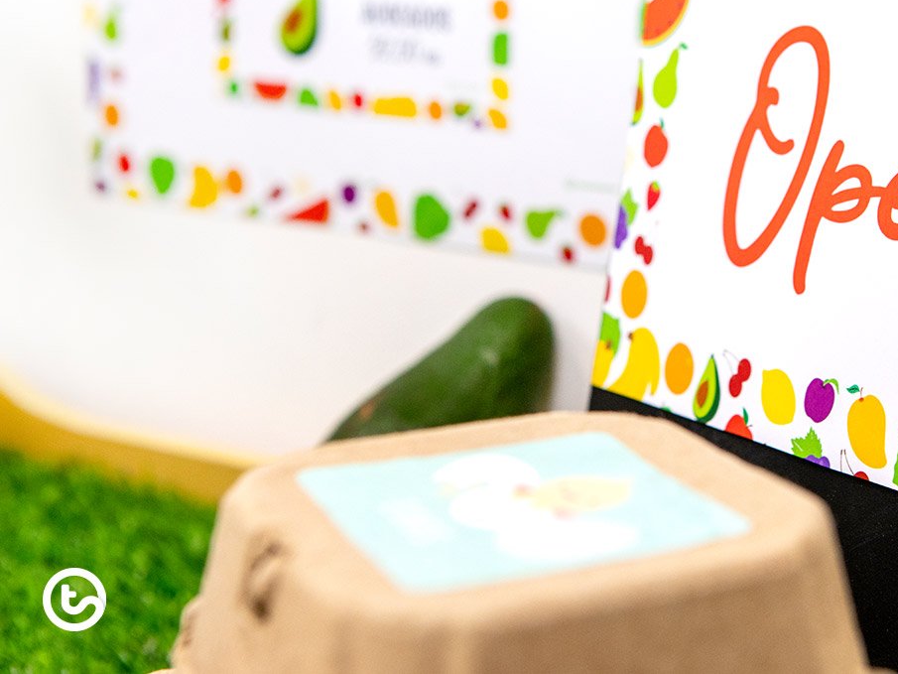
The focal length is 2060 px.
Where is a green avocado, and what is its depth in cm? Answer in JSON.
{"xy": [468, 375], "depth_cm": 86.4}
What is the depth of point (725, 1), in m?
0.709
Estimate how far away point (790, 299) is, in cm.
67.9
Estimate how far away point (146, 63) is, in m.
1.010
